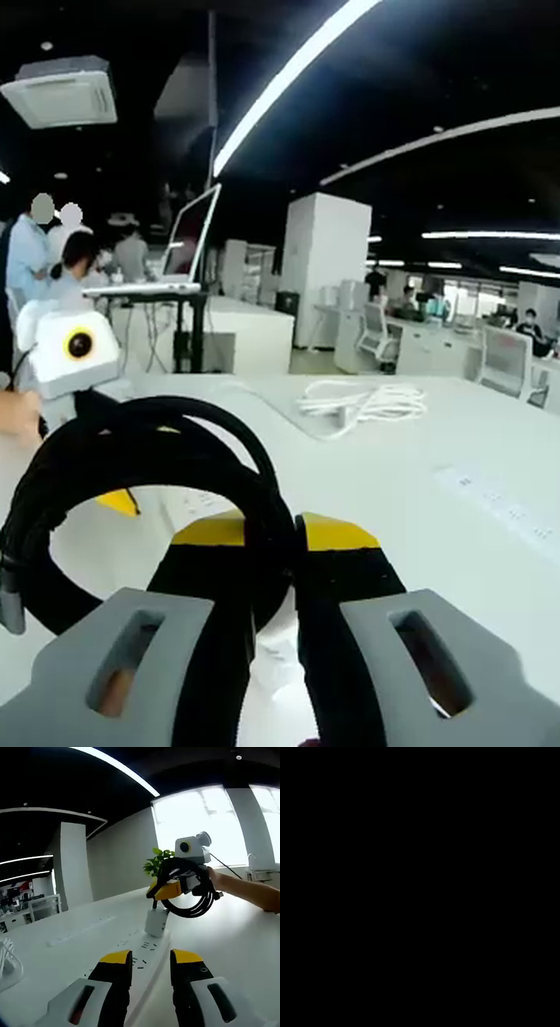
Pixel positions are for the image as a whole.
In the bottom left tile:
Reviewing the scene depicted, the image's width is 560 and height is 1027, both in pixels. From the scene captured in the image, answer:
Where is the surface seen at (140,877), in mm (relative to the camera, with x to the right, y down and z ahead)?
(19, -200, 2731)

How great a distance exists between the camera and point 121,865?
2962mm

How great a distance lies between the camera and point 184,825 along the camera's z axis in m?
2.065

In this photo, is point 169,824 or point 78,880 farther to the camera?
point 78,880

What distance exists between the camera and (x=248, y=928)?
18.6cm

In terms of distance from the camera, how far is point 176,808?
6.829ft

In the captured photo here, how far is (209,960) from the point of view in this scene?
14.8 centimetres

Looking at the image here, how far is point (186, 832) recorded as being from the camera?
2073mm

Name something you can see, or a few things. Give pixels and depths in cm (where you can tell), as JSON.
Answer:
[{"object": "white charger", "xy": [156, 920], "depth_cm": 20.4}, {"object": "white power strip", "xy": [145, 960], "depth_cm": 15.4}, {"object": "green plant", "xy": [160, 860]}, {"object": "coiled white cable", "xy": [2, 960]}]

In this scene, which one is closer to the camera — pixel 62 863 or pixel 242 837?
pixel 242 837

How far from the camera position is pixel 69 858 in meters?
2.421

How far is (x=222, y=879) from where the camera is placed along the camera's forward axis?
0.819ft

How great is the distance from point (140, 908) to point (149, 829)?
2.329 meters

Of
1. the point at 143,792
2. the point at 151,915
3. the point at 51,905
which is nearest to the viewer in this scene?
the point at 151,915

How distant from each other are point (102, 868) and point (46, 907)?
232.7cm

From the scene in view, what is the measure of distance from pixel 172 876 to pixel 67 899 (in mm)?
2686

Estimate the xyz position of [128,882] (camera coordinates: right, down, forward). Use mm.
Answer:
(-270, -104, 2922)

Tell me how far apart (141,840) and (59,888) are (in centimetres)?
218.8
